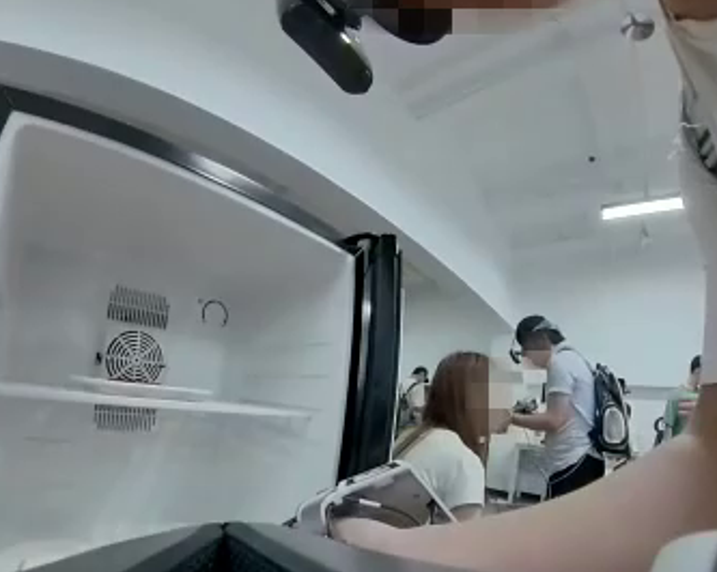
3D distance between the spot at pixel (339, 138) and the spot at pixel (54, 444): 80.0 in
farther from viewpoint the spot at pixel (448, 308) vs the spot at pixel (54, 444): The spot at pixel (448, 308)
depth of the spot at pixel (121, 190): 8.8 in
sensor-to-spot at pixel (125, 140) distance: 7.8 in
depth of the spot at pixel (59, 551): 6.7 in
nearer to lens (the spot at pixel (110, 143) / the spot at pixel (339, 138)): The spot at pixel (110, 143)
